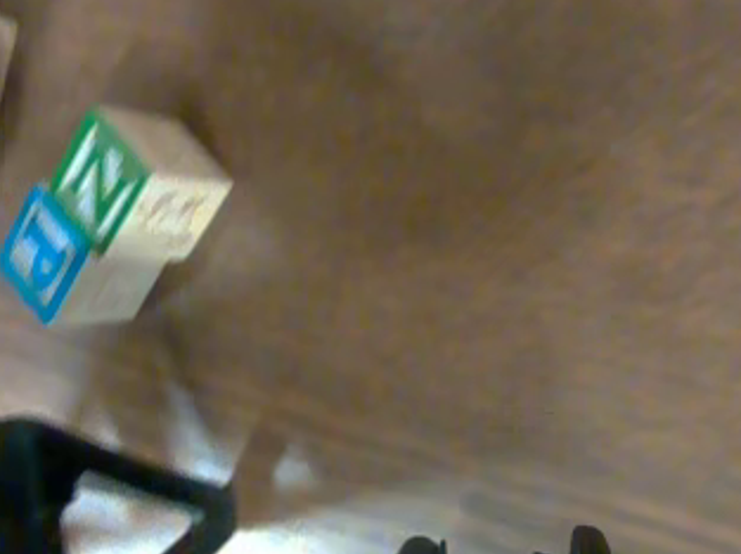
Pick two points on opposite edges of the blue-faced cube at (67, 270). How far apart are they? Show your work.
True size ~ 4.2 cm
Endpoints: (10, 234), (135, 314)
Apparent size = sqrt((135 - 10)**2 + (314 - 234)**2) = 148 px
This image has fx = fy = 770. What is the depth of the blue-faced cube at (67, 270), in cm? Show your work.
Depth = focal length * true size / apparent size = 770 * 4.2 / 148 = 21.9 cm
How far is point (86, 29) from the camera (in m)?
0.248
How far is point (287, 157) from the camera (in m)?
0.214
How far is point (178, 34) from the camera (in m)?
0.230
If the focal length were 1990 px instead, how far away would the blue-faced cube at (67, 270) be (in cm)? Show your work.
Depth = focal length * true size / apparent size = 1990 * 4.2 / 148 = 56.5 cm
